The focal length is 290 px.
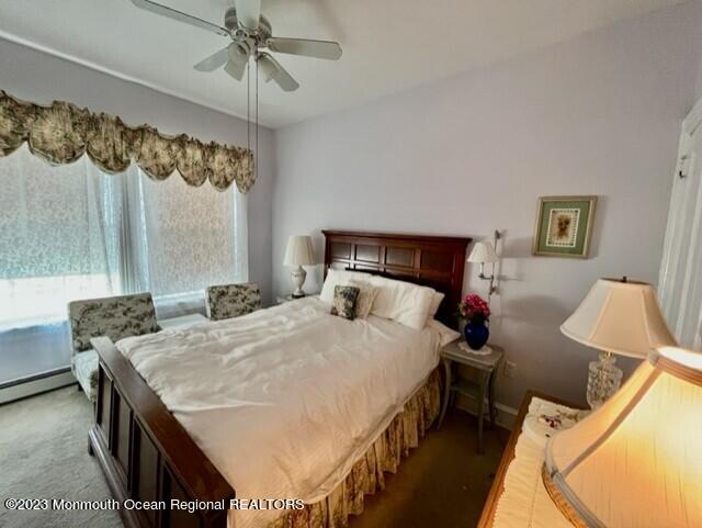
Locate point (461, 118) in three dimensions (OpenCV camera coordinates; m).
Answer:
(0.93, -1.22, 2.47)

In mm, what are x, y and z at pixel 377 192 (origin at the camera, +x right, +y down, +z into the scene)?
(278, -739, 3047)

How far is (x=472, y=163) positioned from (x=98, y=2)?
8.91 ft

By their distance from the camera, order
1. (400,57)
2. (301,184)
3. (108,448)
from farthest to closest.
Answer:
(301,184) → (400,57) → (108,448)

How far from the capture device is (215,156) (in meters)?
3.35

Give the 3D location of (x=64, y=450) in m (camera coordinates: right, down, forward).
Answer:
(-1.93, 1.25, 1.98)

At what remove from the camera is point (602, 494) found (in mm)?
436

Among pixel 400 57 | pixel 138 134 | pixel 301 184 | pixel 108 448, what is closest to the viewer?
pixel 108 448

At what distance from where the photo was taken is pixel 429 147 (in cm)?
265

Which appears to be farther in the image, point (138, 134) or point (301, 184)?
point (301, 184)

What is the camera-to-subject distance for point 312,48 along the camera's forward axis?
170 centimetres

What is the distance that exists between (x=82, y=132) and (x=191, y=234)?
1.25 metres

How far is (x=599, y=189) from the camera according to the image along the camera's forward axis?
1.92 m

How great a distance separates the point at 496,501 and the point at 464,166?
2235mm

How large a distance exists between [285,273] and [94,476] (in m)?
2.67

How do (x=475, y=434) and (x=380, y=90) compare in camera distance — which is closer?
(x=475, y=434)

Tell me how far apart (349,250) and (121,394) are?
2271 millimetres

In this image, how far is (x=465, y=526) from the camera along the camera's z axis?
1.58m

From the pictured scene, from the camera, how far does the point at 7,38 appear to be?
85.4 inches

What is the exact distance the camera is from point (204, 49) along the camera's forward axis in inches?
88.6

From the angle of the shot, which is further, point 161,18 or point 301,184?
point 301,184

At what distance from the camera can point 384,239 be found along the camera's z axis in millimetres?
2943

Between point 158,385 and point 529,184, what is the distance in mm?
2664
